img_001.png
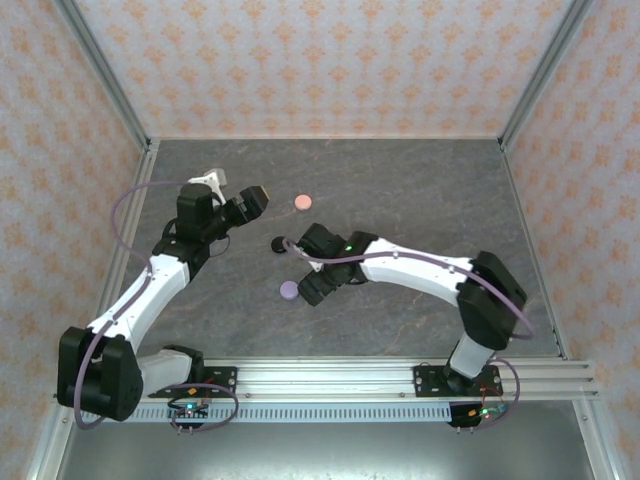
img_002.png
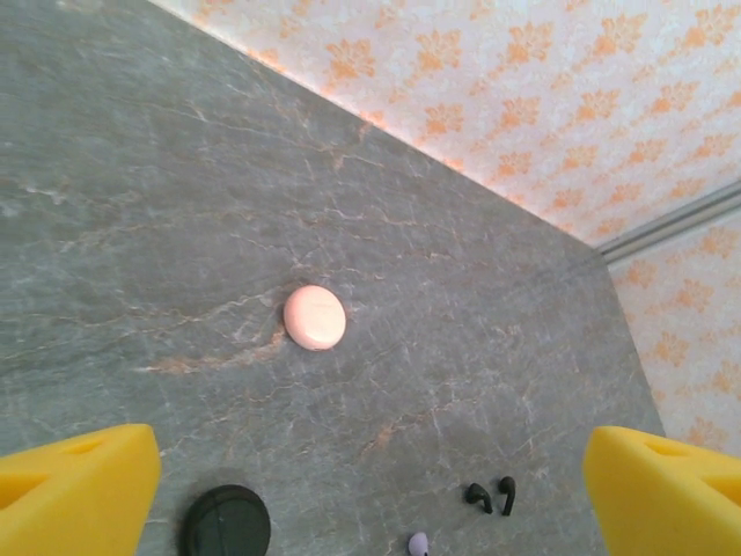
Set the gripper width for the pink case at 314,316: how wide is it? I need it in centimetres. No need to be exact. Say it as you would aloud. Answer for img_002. Five centimetres.
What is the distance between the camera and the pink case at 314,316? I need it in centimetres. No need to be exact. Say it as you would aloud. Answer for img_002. Thirty-three centimetres.
